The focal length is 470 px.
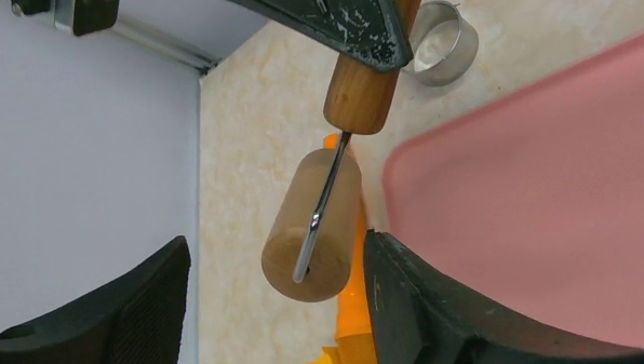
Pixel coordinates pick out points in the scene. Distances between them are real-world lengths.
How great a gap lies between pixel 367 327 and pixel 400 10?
276mm

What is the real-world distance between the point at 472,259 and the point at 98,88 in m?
0.56

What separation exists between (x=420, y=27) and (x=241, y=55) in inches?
12.71

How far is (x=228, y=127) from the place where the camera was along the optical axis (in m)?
0.68

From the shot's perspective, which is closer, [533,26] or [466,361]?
[466,361]

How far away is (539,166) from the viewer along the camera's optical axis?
362mm

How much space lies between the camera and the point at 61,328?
0.07 meters

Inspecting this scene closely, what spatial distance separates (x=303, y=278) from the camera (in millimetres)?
202

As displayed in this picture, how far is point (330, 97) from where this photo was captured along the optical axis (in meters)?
0.21

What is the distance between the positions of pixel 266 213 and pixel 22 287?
0.29 meters

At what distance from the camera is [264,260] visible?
0.681 feet

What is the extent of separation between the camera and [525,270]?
352mm

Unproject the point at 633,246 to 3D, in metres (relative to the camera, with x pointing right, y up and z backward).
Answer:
(0.197, -0.041, -0.311)

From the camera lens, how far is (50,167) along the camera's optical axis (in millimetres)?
566

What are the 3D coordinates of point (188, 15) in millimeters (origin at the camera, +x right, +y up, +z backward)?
(-208, 258, -709)

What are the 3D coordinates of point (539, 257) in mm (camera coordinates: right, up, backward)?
(155, -54, -348)

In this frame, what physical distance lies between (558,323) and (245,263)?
361mm

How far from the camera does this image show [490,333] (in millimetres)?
75

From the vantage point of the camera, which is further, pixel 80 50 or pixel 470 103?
pixel 80 50

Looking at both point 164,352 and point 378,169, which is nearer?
point 164,352

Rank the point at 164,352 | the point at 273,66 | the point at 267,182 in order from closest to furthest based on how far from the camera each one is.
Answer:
the point at 164,352, the point at 267,182, the point at 273,66

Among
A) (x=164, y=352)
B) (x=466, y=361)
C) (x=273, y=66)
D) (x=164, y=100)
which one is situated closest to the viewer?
(x=466, y=361)

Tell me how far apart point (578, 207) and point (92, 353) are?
0.34 metres
